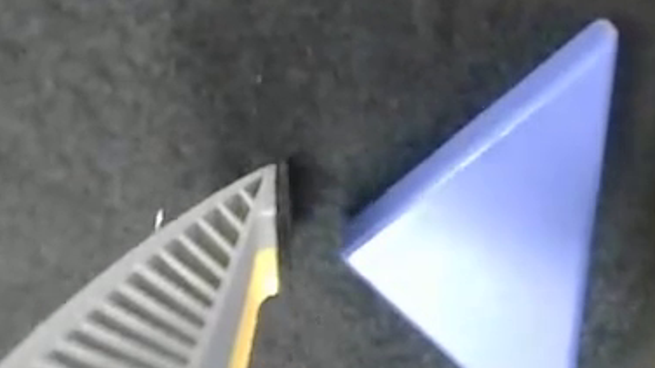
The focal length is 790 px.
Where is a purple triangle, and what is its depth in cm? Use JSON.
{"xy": [502, 239], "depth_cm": 11.7}
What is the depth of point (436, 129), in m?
0.12
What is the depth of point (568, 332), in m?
0.12
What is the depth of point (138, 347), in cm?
9.1
